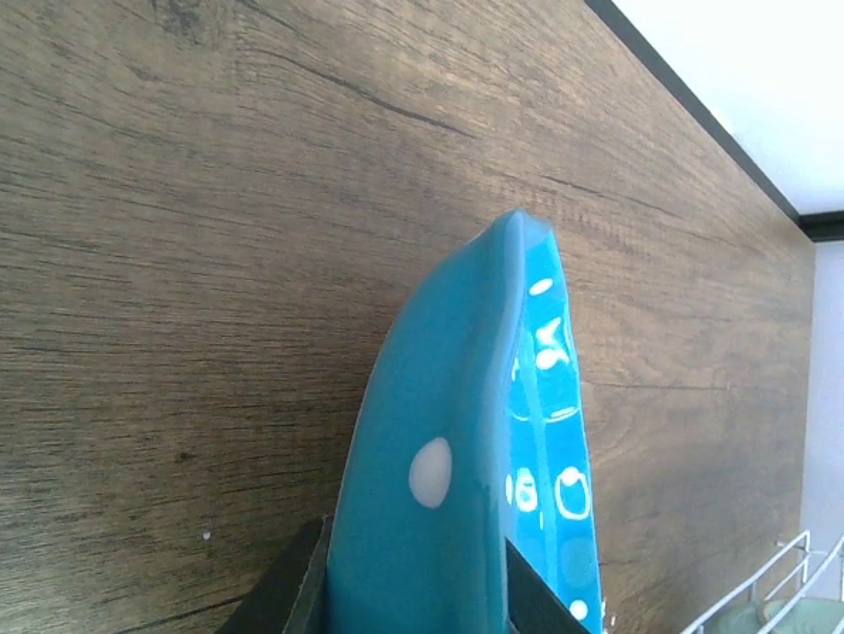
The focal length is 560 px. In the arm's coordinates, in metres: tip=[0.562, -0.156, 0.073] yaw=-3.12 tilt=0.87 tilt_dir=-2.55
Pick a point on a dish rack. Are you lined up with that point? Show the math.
Dish rack: pixel (691, 629)
Where the gripper would land, going straight down: (235, 489)
Offset right in the picture ≈ 0.327 m
Offset up in the picture ≈ -0.157 m
Picture right, in the arm's axes = (cos(yaw), sin(yaw)) = (cos(-3.12), sin(-3.12)) = (-1.000, -0.022)
Picture up, in the arm's axes = (-sin(yaw), cos(yaw)) = (0.022, -1.000)
Move = offset right * picture right + offset up * picture up = 0.327 * (-1.000, -0.022) + (-0.157) * (0.022, -1.000) = (-0.330, 0.150) m
New position = tip + move = (0.562, -0.156) + (-0.330, 0.150) = (0.232, -0.006) m
Length of the move = sqrt((-0.330)^2 + 0.150^2) = 0.362 m
Lined up (within 0.02 m)? 0.362 >= 0.02, so no
